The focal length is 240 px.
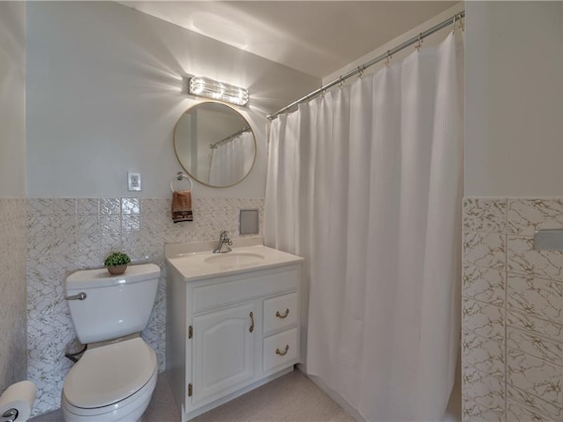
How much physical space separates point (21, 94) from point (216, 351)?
1.71 metres

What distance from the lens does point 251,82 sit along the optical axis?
199 centimetres

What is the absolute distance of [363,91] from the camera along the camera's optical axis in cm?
134

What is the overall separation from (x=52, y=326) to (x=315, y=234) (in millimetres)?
1653

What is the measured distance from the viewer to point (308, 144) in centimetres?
174

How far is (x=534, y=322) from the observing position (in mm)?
683

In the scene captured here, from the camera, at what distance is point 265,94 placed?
2.07 metres

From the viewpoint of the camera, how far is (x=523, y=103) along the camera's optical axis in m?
0.70

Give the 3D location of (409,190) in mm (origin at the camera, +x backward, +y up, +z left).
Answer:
(-1133, 94, -585)

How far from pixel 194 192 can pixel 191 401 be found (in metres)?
1.26

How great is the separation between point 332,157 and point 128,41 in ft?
4.94

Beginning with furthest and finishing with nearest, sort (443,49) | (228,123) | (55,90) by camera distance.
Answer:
(228,123) > (55,90) > (443,49)

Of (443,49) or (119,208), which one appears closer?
(443,49)

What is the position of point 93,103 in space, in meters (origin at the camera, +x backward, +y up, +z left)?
(-1.38, 0.65, 1.14)

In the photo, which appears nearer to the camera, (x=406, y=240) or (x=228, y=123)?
(x=406, y=240)

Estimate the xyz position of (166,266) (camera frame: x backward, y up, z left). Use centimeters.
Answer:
(-160, -39, 80)

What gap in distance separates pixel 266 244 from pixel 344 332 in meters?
0.92

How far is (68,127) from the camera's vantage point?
4.31ft

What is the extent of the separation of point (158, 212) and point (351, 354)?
1.50 meters

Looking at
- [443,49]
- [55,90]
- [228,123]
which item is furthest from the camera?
[228,123]

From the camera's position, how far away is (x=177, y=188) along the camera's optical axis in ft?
5.46

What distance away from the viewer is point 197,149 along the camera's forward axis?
5.76 ft

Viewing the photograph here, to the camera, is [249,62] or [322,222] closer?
[322,222]
